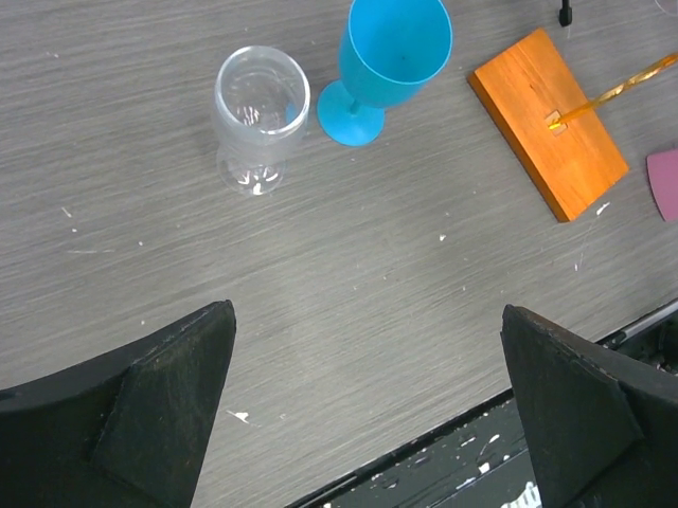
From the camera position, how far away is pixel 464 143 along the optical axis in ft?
1.72

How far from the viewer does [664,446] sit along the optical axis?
62 millimetres

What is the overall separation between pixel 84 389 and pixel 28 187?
422mm

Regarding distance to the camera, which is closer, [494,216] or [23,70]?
[23,70]

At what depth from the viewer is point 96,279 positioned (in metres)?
0.43

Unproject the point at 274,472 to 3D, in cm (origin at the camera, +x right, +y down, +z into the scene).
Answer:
(-6.1, 21.2, 44.8)

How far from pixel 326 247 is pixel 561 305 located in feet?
0.98

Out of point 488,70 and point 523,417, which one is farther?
point 488,70

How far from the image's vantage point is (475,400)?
0.50 meters

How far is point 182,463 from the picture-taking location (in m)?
0.11

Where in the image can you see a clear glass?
[261,106]

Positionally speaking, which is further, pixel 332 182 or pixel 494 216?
pixel 494 216

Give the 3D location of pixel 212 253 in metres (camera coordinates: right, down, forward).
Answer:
(-0.121, -0.001, 0.452)

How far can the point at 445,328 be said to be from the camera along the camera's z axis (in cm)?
50.0

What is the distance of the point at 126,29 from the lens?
0.45 m

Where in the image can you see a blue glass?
(392, 52)

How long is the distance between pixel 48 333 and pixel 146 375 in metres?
0.39

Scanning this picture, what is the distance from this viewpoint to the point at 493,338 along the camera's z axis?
1.678ft

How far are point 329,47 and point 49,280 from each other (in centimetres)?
35.6
